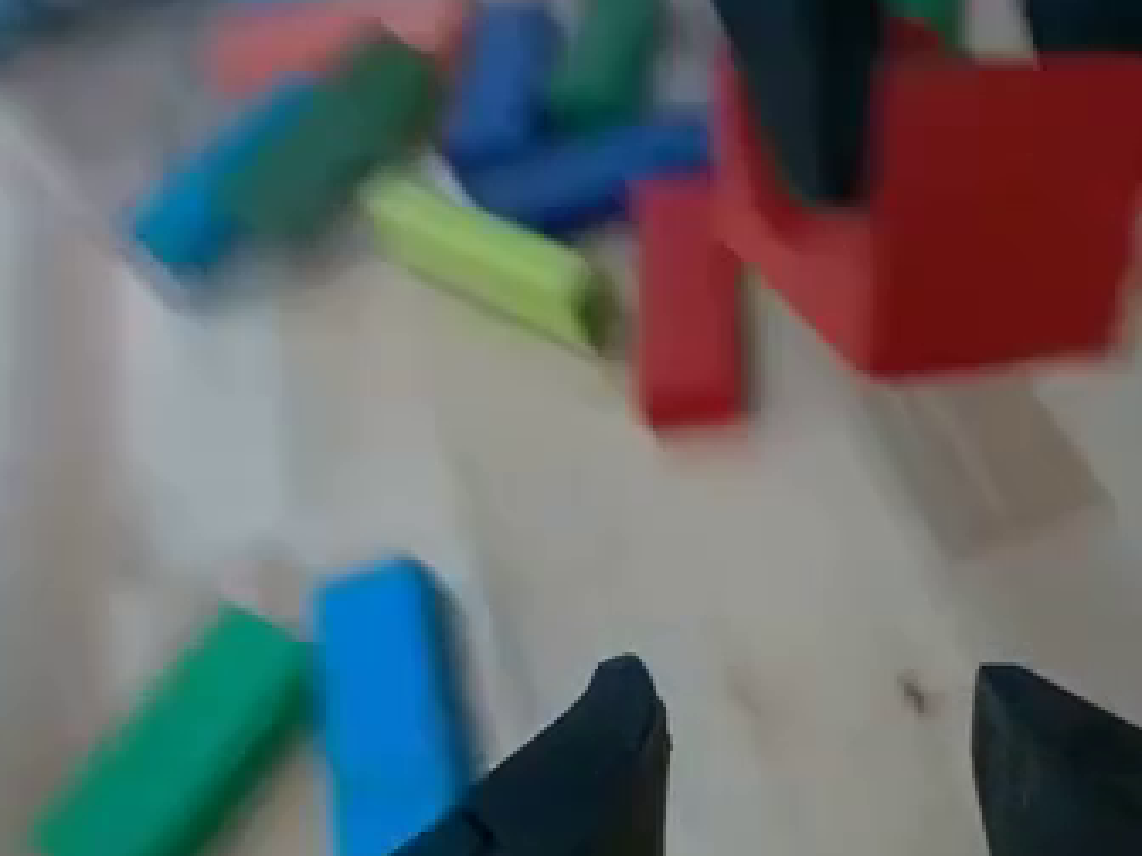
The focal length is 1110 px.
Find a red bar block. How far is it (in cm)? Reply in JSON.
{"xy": [966, 276], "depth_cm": 10.6}
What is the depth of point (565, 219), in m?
0.300
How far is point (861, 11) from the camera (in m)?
0.096
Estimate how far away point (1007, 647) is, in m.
0.218
